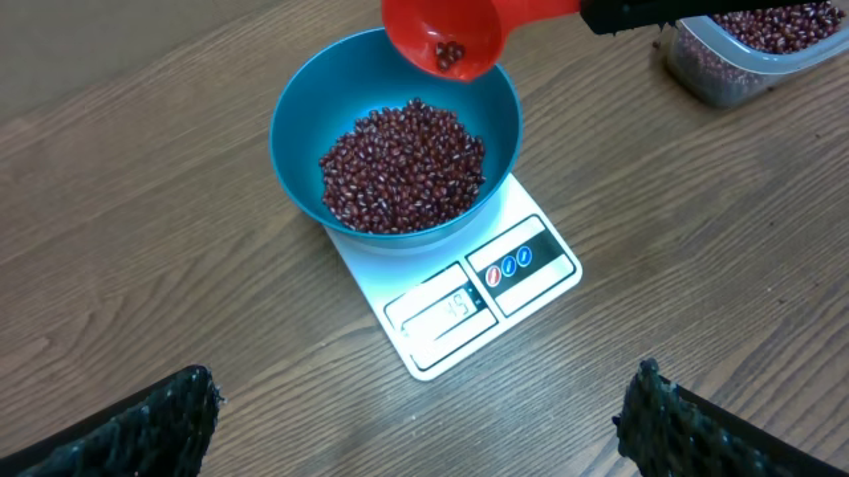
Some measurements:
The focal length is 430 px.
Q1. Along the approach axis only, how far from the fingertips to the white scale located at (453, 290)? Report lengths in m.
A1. ~0.204 m

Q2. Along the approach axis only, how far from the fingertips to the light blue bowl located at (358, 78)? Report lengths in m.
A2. ~0.289 m

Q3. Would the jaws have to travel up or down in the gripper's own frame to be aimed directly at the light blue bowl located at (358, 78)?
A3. up

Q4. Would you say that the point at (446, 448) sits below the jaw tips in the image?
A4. yes

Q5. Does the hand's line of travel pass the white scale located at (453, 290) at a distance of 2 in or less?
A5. no

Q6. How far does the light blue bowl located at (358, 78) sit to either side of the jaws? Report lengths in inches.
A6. left by 2.1 in

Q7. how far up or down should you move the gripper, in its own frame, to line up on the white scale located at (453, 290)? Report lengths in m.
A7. down by 0.105 m

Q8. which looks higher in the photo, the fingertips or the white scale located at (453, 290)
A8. the white scale located at (453, 290)

